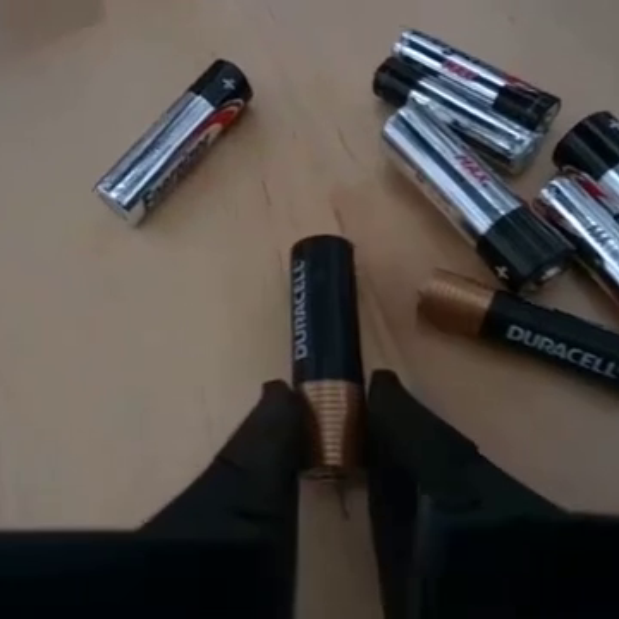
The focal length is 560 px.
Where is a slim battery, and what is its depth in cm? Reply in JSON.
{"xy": [516, 100], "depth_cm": 12.3}
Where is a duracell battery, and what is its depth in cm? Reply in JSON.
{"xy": [466, 308], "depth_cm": 10.8}
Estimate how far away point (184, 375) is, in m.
0.125
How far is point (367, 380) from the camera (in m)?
0.115
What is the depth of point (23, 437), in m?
0.128
